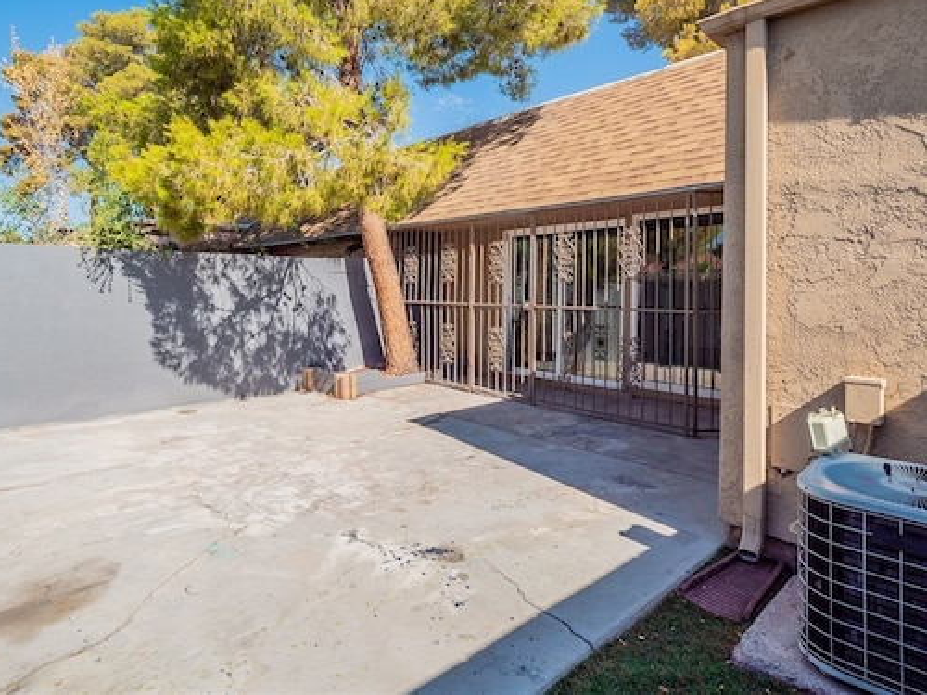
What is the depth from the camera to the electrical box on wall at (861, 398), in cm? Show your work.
Opposite edges: (864, 376), (864, 425)
True span across the view ≈ 25.2 cm
Span in the image = 425 - 376 = 49 px
Focal length ≈ 540 px
Depth = focal length * true span / span in the image = 540 * 25.2 / 49 = 277.7 cm
